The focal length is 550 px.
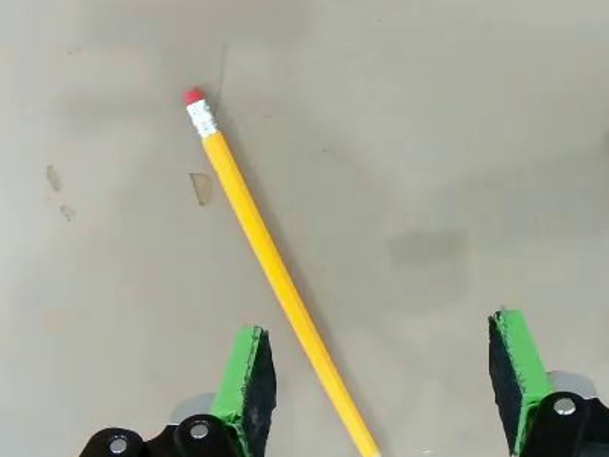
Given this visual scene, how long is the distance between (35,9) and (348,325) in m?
0.173

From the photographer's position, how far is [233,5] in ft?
0.594

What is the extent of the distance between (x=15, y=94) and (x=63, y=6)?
38mm

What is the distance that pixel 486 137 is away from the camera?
195mm

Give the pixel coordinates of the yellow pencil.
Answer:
[283,287]

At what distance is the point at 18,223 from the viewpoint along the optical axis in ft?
0.663

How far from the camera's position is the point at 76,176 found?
19.7 cm

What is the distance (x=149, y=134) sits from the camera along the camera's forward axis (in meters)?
0.194

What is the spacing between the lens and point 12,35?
18.2cm

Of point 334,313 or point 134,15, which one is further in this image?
point 334,313

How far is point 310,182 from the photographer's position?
0.654 feet

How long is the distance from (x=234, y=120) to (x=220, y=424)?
11.7cm

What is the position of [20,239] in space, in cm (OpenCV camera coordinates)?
(-11.6, 0.6, 20.4)

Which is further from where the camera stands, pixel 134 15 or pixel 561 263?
pixel 561 263

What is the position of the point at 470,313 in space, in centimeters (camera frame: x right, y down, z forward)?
(6.7, 3.5, 21.5)

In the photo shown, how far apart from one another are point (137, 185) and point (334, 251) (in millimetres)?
78

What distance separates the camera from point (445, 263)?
0.685 feet
